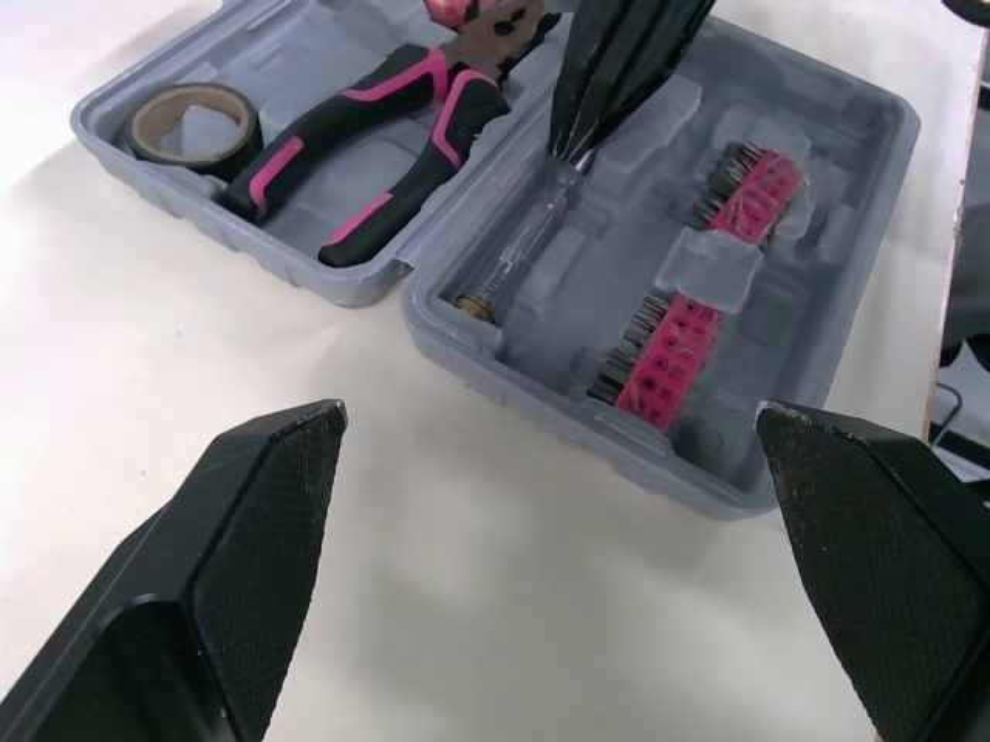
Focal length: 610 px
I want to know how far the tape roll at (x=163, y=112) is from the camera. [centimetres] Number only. 20.9
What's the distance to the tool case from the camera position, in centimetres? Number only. 20.3
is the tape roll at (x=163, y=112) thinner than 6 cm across Yes.
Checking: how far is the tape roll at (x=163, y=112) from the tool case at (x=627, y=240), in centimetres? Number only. 16.7
